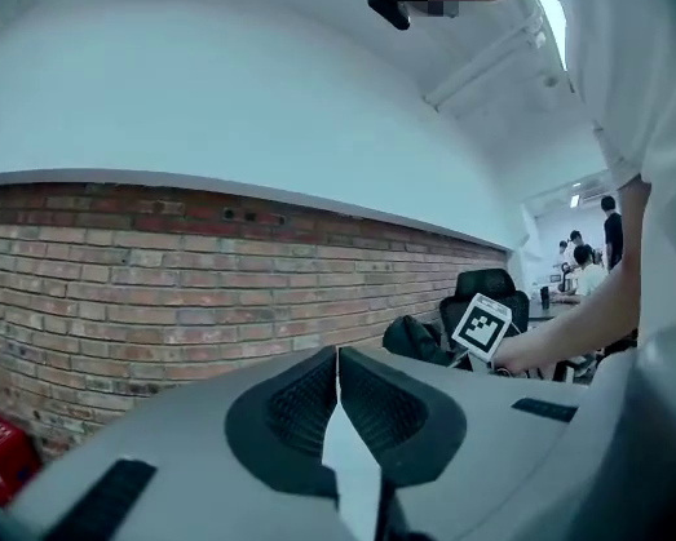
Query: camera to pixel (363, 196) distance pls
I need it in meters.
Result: It's about 0.767 meters away.
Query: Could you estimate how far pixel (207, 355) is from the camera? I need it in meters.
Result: I'd say 0.530 meters.
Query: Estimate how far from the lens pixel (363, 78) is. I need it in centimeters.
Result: Pixel (363, 78) sits about 94.3 centimeters away.
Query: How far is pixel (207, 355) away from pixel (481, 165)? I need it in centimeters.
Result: roughly 296.1 centimeters
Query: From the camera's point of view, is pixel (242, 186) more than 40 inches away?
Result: No
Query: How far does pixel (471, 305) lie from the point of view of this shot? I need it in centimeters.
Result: Close to 26.0 centimeters.
